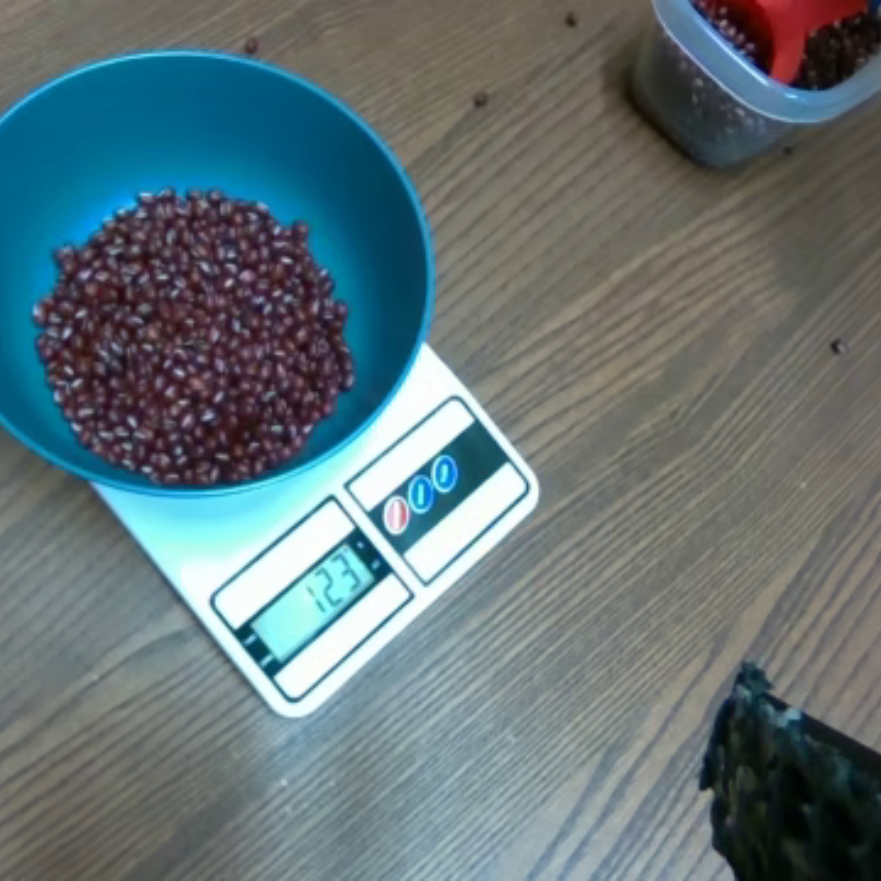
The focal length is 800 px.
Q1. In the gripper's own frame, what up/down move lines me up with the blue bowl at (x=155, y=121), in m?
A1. Move 0.049 metres up.

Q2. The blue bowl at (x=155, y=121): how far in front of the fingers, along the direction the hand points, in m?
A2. Still 0.268 metres.

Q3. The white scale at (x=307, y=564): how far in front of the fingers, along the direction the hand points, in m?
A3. Still 0.201 metres.

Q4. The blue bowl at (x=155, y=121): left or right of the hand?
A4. Left, judging by the image.

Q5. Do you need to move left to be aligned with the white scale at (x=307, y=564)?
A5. Yep

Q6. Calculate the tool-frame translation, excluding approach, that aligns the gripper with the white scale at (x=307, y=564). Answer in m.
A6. It's 0.014 metres left and 0.116 metres down.

